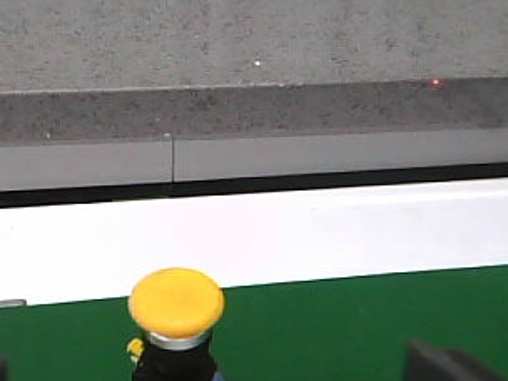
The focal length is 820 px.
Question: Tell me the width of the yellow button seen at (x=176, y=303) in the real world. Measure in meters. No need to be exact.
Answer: That'd be about 0.04m.

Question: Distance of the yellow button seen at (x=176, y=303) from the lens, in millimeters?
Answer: 330mm from the camera.

